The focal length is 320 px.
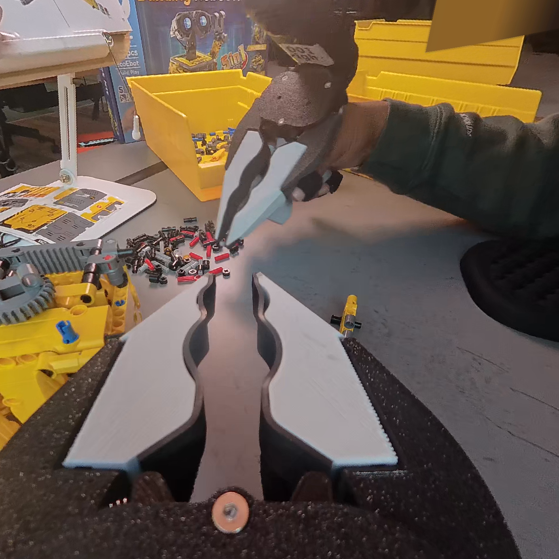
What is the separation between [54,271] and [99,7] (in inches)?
13.03

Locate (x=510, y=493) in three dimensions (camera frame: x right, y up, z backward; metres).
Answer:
(0.122, -0.117, -0.178)

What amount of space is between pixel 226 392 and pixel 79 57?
34.5 centimetres

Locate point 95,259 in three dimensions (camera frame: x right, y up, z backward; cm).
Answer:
(-9.4, 1.0, -15.3)

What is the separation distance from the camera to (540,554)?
15.8 cm

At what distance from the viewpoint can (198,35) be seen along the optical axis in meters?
0.582

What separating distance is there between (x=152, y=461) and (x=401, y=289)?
0.290m

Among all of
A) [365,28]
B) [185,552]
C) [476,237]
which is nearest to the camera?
[185,552]

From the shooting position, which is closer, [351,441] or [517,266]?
[351,441]

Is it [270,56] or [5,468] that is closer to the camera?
[5,468]

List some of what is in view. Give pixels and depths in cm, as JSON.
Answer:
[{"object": "white stand", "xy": [129, 206], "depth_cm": 39.4}]

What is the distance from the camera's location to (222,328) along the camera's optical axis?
25.3cm

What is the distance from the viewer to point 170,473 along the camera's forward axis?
67 mm

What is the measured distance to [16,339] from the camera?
10.7cm

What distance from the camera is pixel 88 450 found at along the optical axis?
0.188ft

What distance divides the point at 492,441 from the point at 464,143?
274mm

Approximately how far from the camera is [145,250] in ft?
1.057

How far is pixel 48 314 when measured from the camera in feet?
0.389
